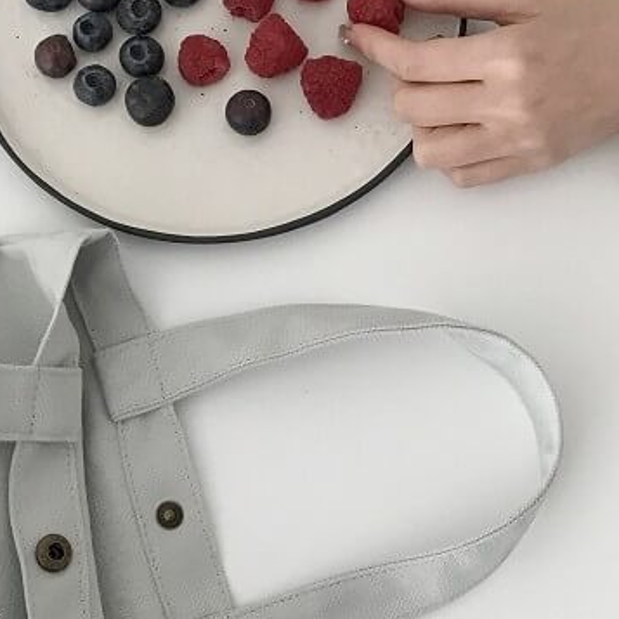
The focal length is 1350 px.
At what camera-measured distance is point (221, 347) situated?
0.66 metres

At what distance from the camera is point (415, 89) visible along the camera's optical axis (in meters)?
0.69

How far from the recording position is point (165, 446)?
0.67 m

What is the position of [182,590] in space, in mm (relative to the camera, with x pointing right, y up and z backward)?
(-61, -133, -652)

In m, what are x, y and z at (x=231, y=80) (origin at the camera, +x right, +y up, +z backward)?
(-0.04, 0.12, -0.71)

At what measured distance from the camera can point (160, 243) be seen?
2.27 ft

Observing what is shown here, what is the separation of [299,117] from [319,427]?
163 millimetres

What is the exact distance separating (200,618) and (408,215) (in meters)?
0.23

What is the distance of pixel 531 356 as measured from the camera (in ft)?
2.17

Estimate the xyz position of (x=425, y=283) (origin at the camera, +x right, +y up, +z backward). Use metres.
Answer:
(0.06, 0.01, -0.70)

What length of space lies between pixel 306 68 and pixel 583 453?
24cm

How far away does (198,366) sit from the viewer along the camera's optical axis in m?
0.67

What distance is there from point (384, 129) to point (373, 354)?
0.12 metres

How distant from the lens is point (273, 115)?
71 centimetres

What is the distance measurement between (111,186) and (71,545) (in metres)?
0.18

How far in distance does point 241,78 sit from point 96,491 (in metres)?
0.23

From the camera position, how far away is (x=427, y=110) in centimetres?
69

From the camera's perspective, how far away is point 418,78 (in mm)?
692
